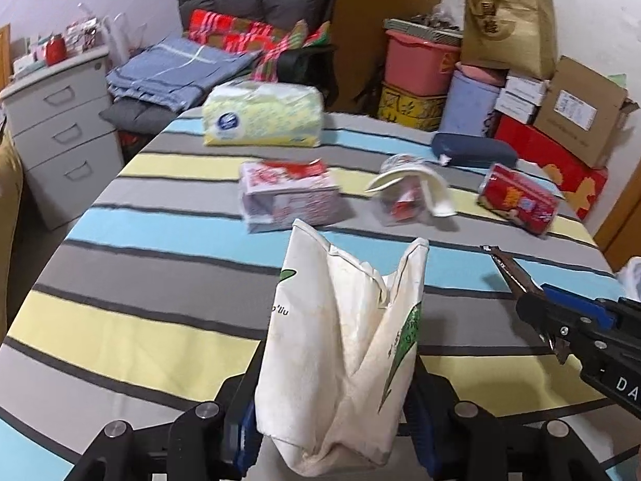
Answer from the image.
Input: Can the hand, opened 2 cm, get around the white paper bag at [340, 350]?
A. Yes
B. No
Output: B. No
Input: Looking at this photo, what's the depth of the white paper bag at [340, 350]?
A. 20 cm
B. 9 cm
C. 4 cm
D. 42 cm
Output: B. 9 cm
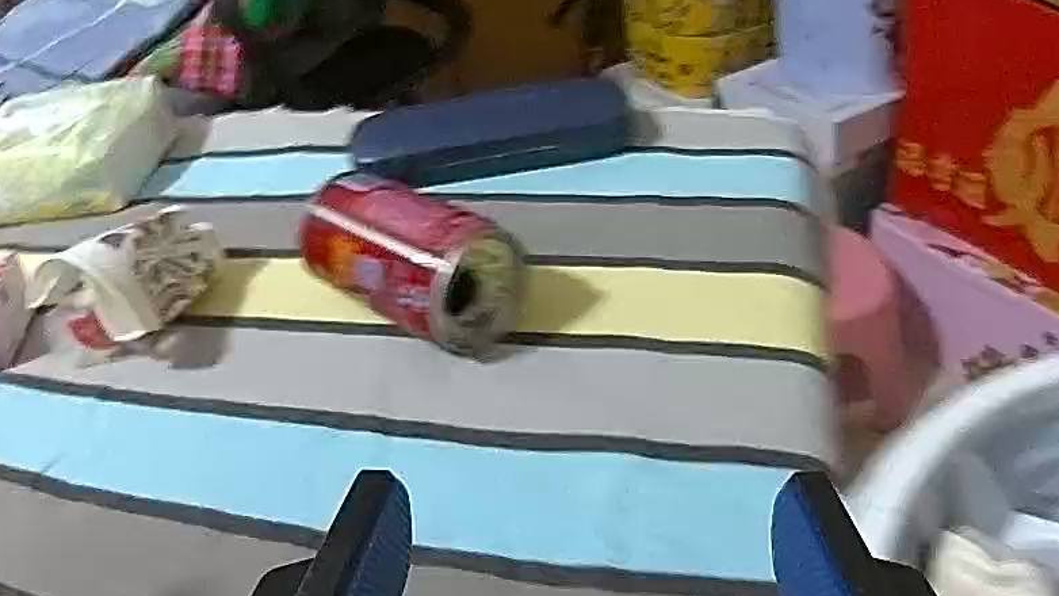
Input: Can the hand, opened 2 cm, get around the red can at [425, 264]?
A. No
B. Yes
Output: A. No
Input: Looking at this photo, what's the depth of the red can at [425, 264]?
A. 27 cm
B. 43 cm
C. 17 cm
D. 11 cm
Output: A. 27 cm
